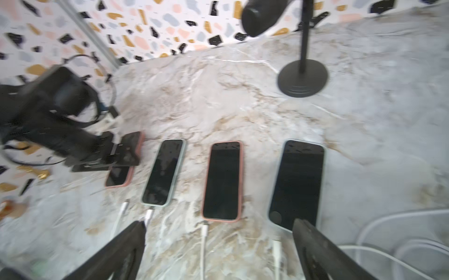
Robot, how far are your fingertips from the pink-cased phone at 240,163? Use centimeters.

21.8 centimeters

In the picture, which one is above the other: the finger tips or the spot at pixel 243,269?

the finger tips

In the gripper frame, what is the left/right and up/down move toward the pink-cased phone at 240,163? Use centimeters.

3.7 centimeters right, 9.1 centimeters down

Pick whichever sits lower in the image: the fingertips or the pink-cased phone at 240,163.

the fingertips

